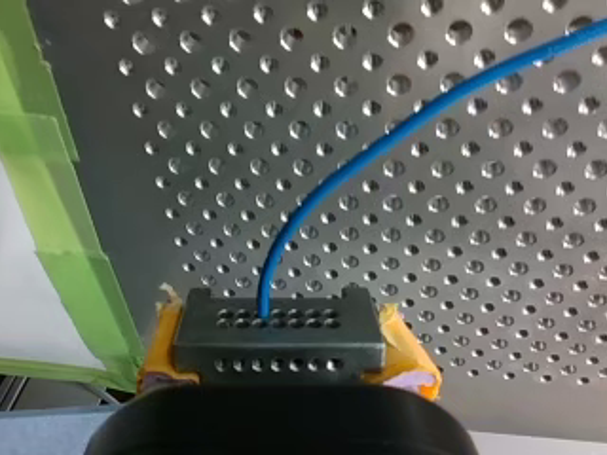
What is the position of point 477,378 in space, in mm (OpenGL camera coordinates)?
(104, -91, -351)

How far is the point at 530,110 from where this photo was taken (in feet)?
0.754

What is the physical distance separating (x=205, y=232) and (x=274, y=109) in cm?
8.4

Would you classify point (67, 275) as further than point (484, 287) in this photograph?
Yes

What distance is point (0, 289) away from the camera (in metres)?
0.359

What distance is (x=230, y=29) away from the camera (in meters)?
0.221

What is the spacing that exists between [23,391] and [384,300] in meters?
0.879

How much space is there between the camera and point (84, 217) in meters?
0.301

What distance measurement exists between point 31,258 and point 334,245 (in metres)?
0.183

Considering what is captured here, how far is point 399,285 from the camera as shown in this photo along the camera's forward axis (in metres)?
0.305

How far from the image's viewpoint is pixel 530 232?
0.272 metres

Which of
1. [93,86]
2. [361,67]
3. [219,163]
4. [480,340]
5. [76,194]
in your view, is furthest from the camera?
[480,340]

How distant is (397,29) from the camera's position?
0.701ft

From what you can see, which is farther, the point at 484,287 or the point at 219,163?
the point at 484,287

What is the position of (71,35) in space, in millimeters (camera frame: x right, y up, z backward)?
(-95, 78, -230)

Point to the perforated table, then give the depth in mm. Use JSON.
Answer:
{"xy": [530, 285], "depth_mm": 292}

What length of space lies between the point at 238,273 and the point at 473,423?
0.196m

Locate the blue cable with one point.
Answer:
(395, 133)

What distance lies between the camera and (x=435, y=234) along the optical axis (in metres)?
0.281
